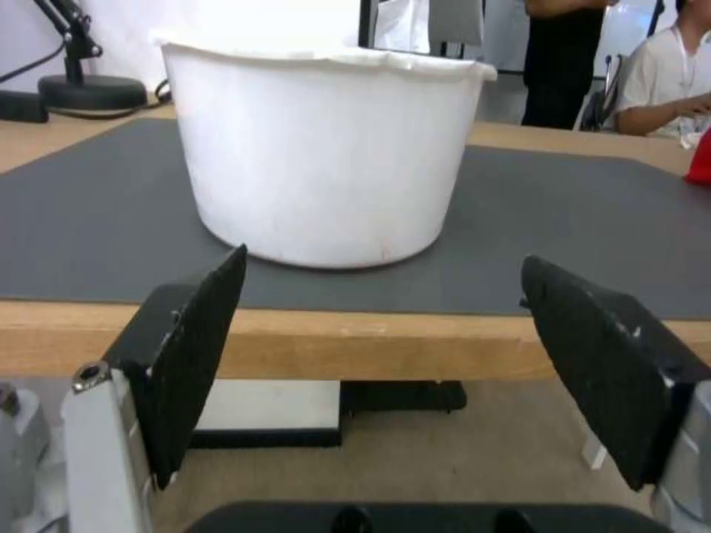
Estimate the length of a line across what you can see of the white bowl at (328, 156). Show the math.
True size ≈ 17.6 cm
Opposite edges: (183, 144), (457, 168)
Size in the image = √((457 − 183)² + (168 − 144)²) = 275 px
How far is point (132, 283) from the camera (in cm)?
19.9
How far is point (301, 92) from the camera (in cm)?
17.6
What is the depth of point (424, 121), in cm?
19.9
